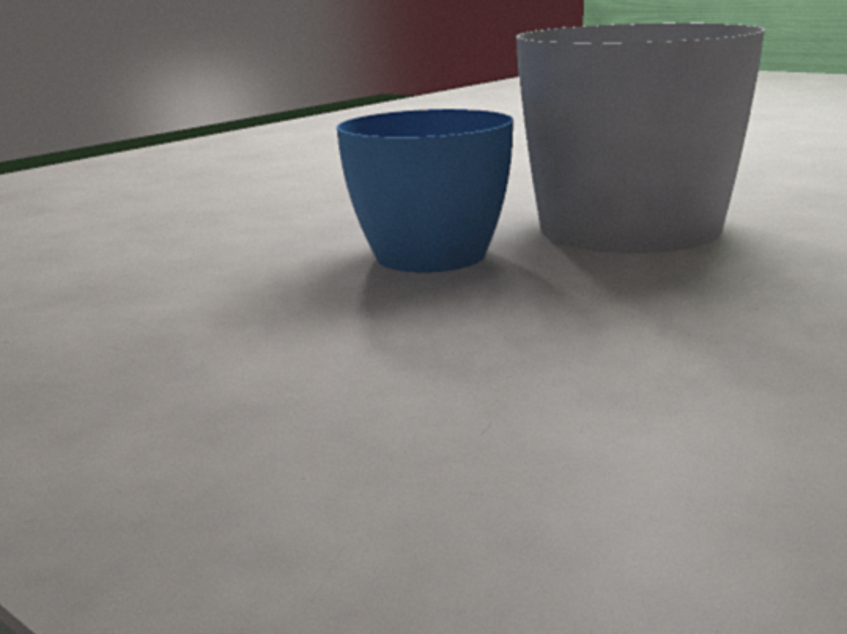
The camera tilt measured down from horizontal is 20°.
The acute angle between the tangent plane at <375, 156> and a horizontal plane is 87°.
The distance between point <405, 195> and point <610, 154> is 0.11 m.
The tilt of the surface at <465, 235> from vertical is 19°.
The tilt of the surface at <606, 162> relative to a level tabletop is 83°.
